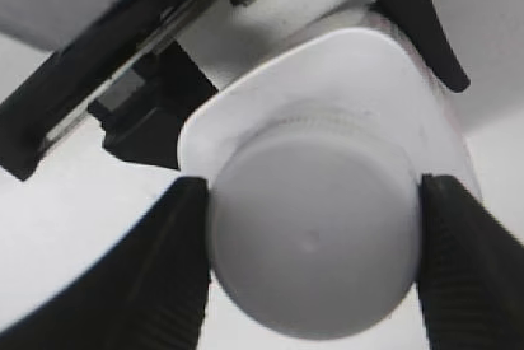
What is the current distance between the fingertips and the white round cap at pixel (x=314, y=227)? It's 1.6 centimeters.
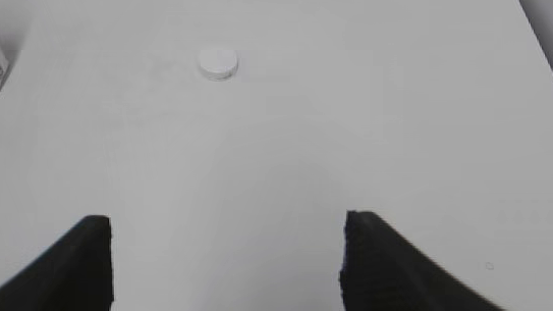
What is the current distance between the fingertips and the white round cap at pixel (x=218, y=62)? It's 38.0 centimeters.
